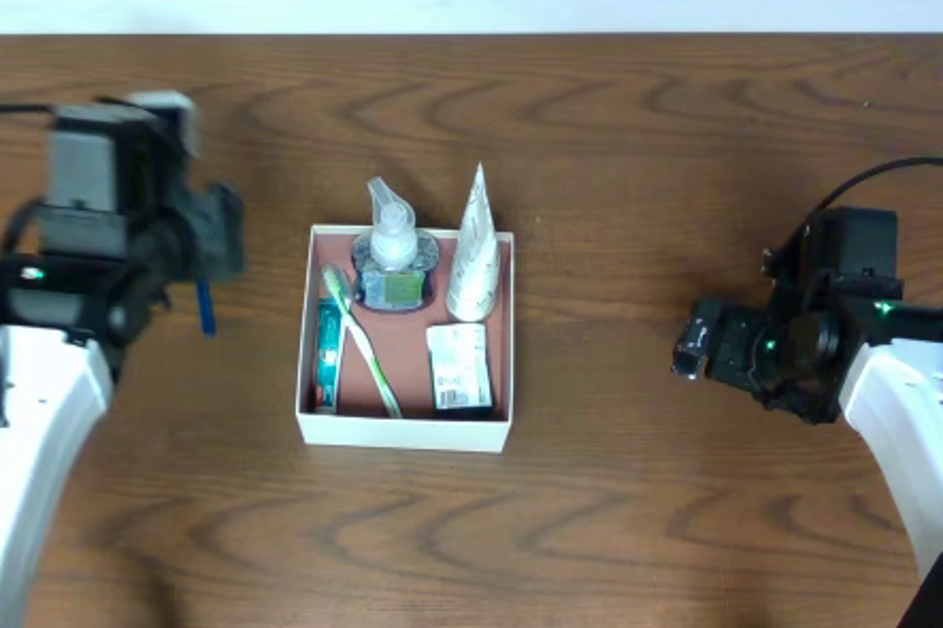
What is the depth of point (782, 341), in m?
0.724
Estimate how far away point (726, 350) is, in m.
0.776
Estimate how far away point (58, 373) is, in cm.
49.4
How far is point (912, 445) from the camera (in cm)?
52.5
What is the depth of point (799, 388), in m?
0.733
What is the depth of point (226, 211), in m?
0.680
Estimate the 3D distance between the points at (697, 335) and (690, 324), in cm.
1.0
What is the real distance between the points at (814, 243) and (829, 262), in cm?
2.0
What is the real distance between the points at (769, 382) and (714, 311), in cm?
7.8
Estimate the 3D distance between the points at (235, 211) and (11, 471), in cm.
30.0
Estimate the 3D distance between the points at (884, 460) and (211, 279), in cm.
44.9
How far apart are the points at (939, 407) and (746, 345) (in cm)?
25.3
